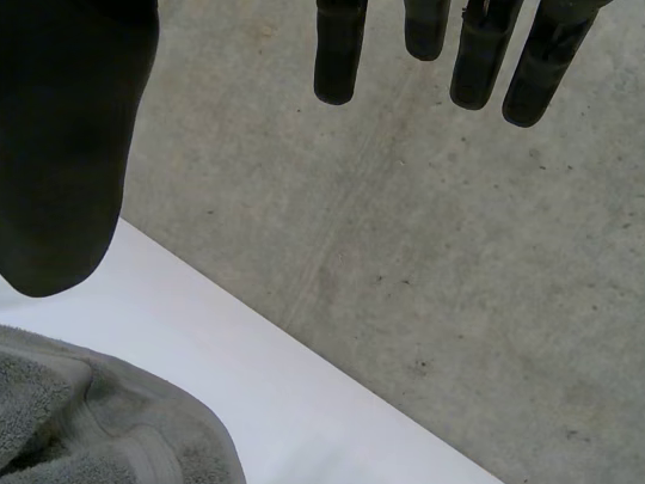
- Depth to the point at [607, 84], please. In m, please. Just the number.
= 0.562
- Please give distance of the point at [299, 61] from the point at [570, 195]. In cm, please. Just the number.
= 43.9
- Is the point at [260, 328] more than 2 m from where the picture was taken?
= no
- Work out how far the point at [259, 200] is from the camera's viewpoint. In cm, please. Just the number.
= 76.4
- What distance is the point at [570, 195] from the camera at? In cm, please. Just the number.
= 58.7
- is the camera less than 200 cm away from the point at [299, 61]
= yes
